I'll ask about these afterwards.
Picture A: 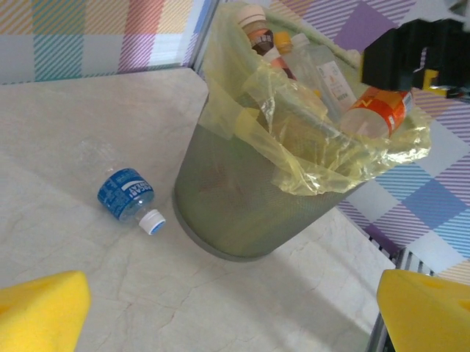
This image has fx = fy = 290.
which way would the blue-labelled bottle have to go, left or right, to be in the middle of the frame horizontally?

right

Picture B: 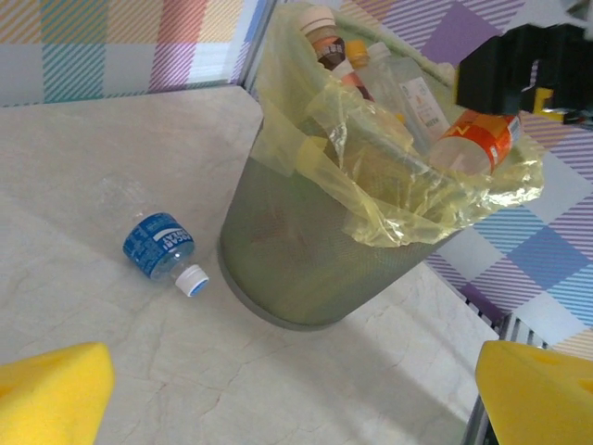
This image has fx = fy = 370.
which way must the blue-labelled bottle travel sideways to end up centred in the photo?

right

